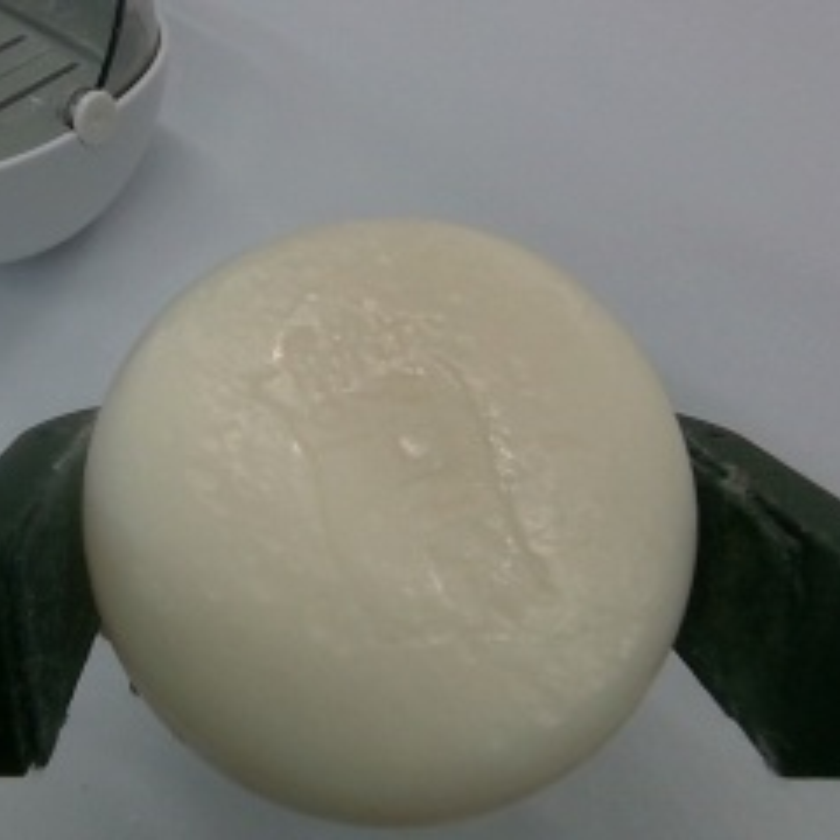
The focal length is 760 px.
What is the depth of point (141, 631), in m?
0.073
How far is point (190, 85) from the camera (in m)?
0.206
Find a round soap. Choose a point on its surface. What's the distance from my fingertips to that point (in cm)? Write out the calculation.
Where the fingertips would meet: pixel (370, 463), depth ≈ 11.2 cm
Round soap: pixel (390, 519), depth ≈ 7.1 cm
Forward = object depth - fingertip depth = 7.1 - 11.2 = -4.1 cm
Right of the fingertips ≈ -0.1 cm
Down from the fingertips ≈ 0.3 cm
Straight-line distance = √(forward² + right² + down²) = √((-4.1)² + (-0.1)² + 0.3²) = 4.1 cm
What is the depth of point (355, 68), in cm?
20.6
